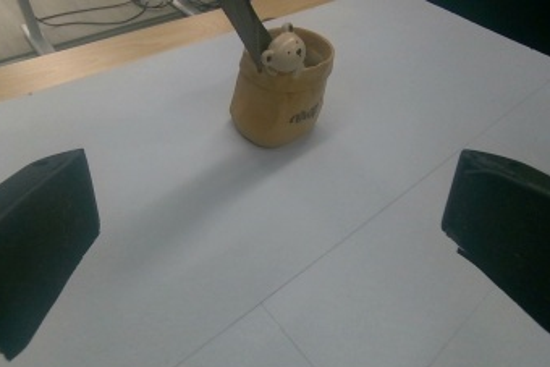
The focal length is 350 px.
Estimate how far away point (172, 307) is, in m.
0.222
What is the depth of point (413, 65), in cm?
43.9
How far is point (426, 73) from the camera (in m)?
0.429
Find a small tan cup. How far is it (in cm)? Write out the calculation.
Pixel: (277, 102)
Edge pixels: (238, 75), (322, 98)
Apparent span = √((322 − 238)² + (98 − 75)²) = 87 px
Real span ≈ 7.4 cm
Distance from the camera = focal length × real span ÷ apparent span = 350 × 7.4 ÷ 87 = 29.8 cm
